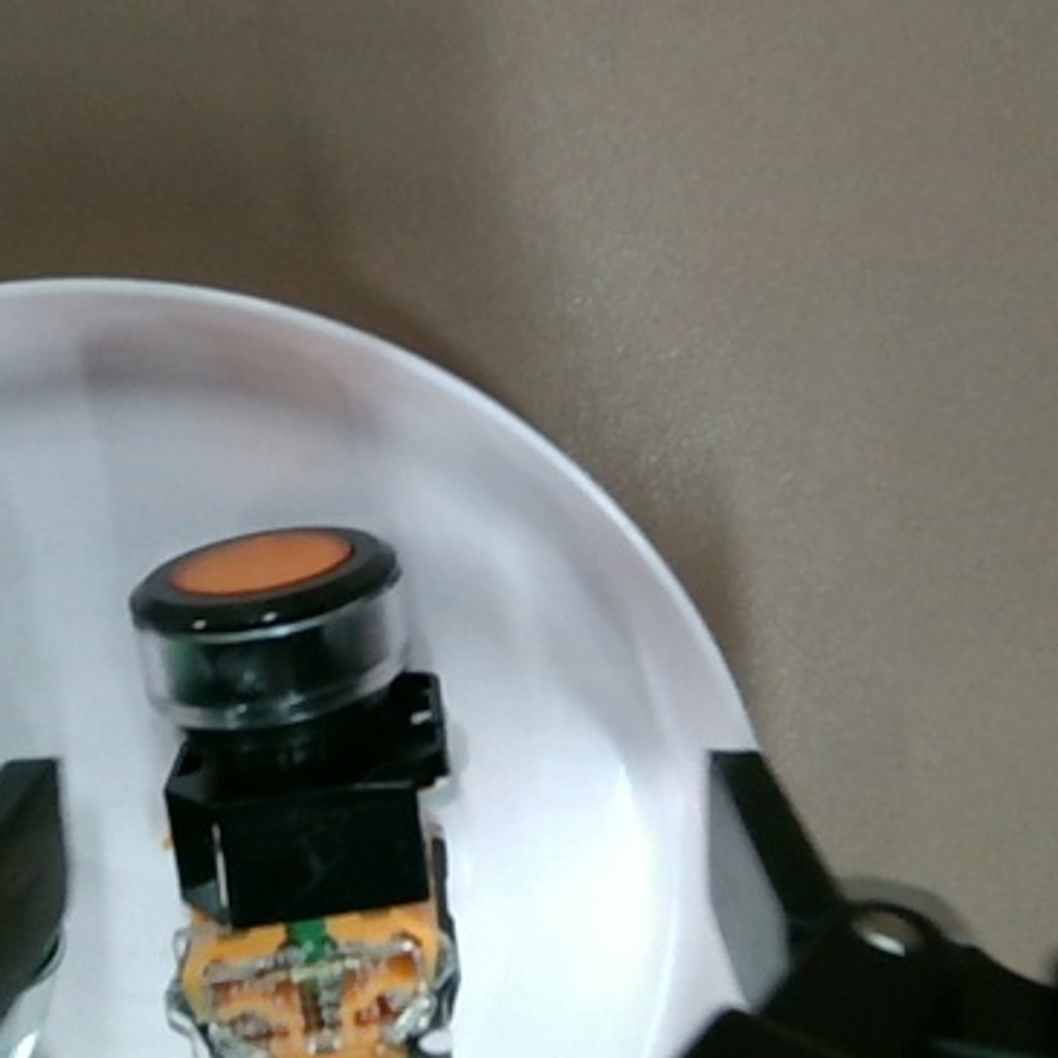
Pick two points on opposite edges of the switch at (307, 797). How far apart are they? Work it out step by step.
Actual size ≈ 3.0 cm
Opposite edges: (168, 811), (427, 786)
Apparent size = √((427 - 168)² + (811 - 786)²) = 260 px
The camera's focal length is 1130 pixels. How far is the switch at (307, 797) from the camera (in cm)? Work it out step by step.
Distance from the camera = focal length × actual size / apparent size = 1130 × 3.0 / 260 = 13.0 cm
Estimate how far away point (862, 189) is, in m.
0.162
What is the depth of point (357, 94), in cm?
15.7
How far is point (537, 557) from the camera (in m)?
0.152
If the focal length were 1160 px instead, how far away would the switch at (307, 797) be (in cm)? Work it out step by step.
Distance from the camera = focal length × actual size / apparent size = 1160 × 3.0 / 260 = 13.4 cm
